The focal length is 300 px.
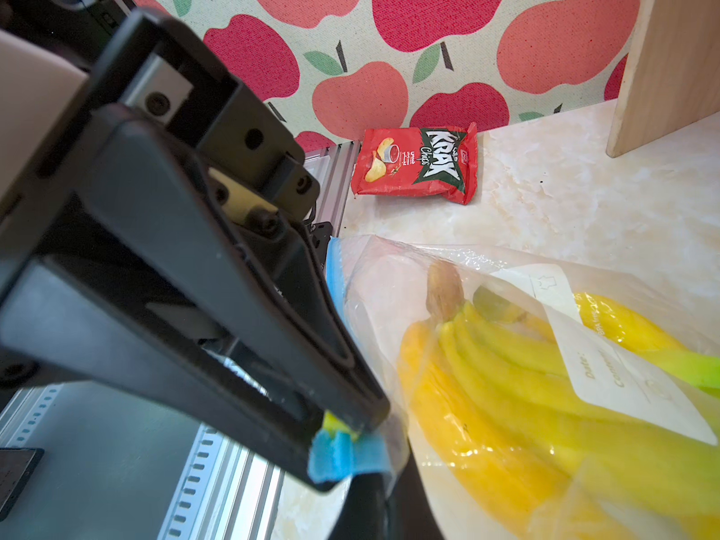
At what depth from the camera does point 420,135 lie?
19.02 inches

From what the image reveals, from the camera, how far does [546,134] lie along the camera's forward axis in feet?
1.418

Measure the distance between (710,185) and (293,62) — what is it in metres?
0.605

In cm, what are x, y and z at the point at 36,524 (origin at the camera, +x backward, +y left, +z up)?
(-41.4, 39.5, -29.0)

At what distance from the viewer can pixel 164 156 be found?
0.066 m

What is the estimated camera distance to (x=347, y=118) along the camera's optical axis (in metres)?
0.593

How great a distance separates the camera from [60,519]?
0.403 meters

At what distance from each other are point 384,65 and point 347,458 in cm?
56.9

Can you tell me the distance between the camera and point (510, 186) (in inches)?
16.01

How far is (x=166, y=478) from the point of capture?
37.5 centimetres

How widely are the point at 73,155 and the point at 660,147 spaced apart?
1.747 feet

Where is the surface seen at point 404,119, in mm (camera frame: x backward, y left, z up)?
(-575, -89, 275)

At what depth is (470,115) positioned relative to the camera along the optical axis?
54.5 centimetres

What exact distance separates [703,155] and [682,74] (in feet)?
0.299

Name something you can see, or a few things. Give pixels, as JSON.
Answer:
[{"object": "zip-top bag", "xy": [396, 290]}]

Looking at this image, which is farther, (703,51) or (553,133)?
(553,133)

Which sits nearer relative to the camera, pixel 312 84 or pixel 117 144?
pixel 117 144

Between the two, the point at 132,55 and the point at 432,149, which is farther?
the point at 432,149
